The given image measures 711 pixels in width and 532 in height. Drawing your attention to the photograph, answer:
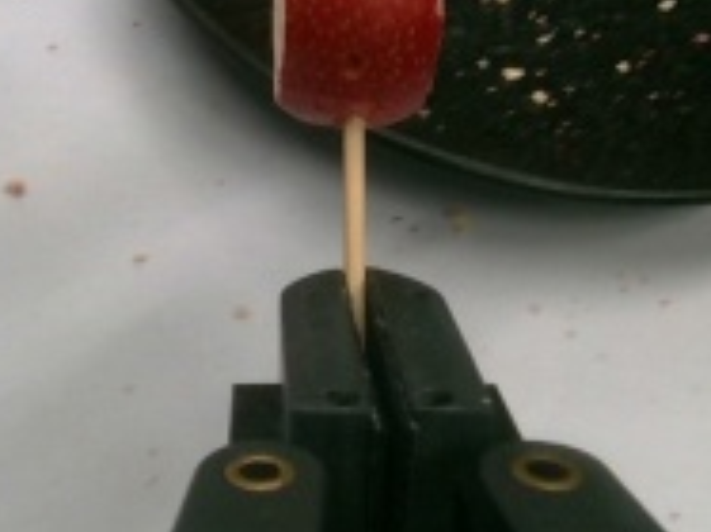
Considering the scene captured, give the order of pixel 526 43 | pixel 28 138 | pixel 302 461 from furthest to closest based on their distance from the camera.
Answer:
pixel 526 43 → pixel 28 138 → pixel 302 461

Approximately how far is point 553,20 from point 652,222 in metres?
0.066

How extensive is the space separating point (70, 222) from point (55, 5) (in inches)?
2.92

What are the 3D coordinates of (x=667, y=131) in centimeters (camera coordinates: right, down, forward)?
(7.3, -3.2, 20.5)

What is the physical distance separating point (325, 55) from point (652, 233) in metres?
0.136

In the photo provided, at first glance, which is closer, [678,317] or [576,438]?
[576,438]

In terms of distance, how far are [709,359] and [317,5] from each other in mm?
133

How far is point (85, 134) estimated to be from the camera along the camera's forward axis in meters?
0.184

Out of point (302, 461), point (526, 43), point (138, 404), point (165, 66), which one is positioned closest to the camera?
point (302, 461)

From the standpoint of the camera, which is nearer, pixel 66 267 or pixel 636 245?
pixel 66 267

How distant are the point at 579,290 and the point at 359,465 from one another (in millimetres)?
122

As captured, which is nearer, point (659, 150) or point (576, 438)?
point (576, 438)

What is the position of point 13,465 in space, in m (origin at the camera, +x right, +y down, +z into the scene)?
(-0.058, 0.034, 0.134)

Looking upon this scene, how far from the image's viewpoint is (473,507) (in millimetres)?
69

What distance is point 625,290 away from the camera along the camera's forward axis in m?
0.189

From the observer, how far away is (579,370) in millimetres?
173

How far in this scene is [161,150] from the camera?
186 mm

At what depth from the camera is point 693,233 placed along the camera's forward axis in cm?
20.6

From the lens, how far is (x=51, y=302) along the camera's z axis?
6.12 inches

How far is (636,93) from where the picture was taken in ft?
0.713

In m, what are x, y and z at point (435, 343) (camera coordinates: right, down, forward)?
(0.008, 0.008, 0.084)

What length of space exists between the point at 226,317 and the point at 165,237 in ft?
0.077

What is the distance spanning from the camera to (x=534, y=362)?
0.563ft
